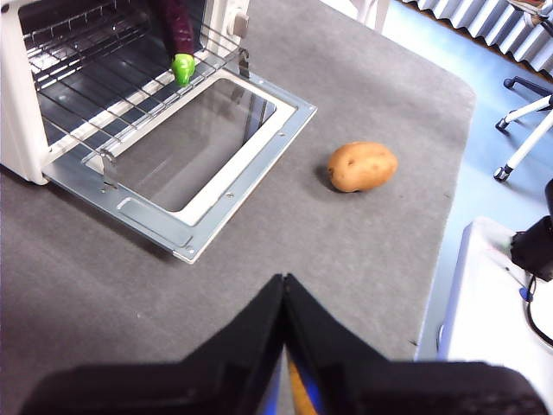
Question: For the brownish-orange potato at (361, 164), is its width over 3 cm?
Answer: Yep.

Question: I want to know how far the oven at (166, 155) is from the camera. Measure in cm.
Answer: Somewhere near 46.4 cm.

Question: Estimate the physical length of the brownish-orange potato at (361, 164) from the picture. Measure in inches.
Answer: around 3.5 in

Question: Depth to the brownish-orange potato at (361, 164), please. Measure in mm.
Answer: The depth is 477 mm.

